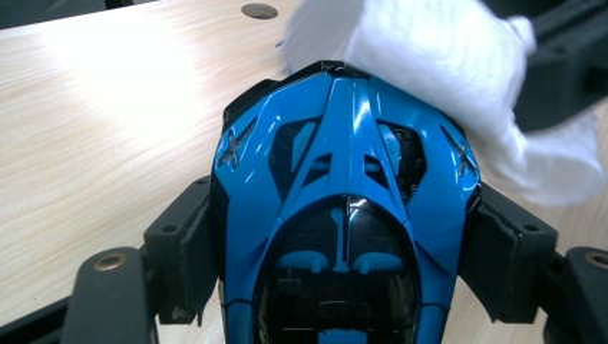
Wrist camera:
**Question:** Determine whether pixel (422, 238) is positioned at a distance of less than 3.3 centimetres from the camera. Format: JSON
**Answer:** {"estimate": false}

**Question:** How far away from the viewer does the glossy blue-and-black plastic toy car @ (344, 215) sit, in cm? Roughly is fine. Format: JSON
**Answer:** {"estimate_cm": 7}

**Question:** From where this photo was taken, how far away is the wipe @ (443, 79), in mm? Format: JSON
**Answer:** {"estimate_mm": 73}

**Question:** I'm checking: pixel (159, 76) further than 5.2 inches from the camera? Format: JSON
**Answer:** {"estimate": true}

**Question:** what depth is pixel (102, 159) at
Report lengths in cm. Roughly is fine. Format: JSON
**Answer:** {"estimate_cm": 22}

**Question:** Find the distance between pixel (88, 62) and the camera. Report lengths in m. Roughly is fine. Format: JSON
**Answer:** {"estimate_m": 0.29}

